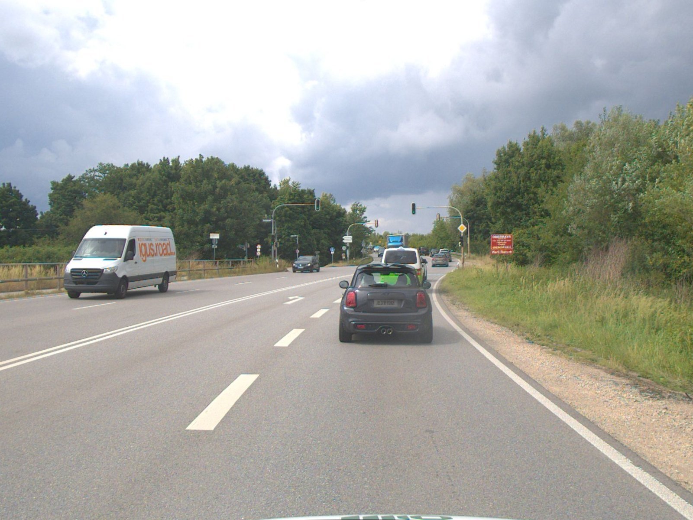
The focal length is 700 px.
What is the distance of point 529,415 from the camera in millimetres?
6967

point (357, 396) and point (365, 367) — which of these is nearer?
point (357, 396)

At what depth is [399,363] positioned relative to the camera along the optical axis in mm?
10341

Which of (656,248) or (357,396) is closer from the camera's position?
(357,396)

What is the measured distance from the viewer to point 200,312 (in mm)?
19667

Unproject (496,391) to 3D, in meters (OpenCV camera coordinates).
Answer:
(1.76, 1.48, 8.19)

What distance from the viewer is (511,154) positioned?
56.9m

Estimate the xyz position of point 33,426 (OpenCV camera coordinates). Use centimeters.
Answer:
(-282, 143, 637)

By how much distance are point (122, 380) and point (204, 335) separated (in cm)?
503

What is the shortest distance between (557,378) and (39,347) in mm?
8484

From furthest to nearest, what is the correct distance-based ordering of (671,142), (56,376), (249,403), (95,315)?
(671,142)
(95,315)
(56,376)
(249,403)

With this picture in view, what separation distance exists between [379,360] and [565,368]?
275cm

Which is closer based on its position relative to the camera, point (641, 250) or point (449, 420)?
point (449, 420)

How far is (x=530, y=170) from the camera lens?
5492 cm

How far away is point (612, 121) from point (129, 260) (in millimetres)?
20317

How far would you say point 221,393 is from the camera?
8026mm

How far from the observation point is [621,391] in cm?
861

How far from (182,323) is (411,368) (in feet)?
26.3

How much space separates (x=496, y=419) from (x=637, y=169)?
21.0 metres

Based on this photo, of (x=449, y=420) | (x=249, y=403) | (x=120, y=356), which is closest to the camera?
(x=449, y=420)

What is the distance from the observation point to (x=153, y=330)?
48.5 feet

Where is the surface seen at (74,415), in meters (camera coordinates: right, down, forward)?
(-2.64, 1.44, 6.84)

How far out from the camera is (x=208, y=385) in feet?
27.7
